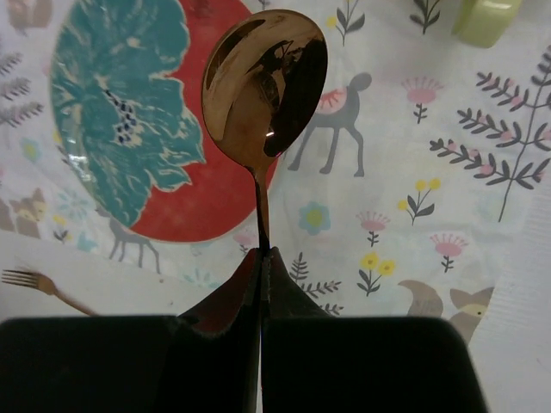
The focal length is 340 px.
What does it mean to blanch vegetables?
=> Boil briefly, then cool in ice water.
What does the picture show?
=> A dark gripper holds a shiny copper-coloured spoon above a red plate with a teal flower design, on a white cloth printed with animals and plants, with a fork nearby.
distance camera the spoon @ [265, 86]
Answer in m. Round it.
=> 0.14 m
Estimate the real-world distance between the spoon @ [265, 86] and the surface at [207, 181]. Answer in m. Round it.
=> 0.16 m
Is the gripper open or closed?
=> The gripper is closed on the handle of a spoon.
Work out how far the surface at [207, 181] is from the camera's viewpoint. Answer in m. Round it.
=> 0.28 m
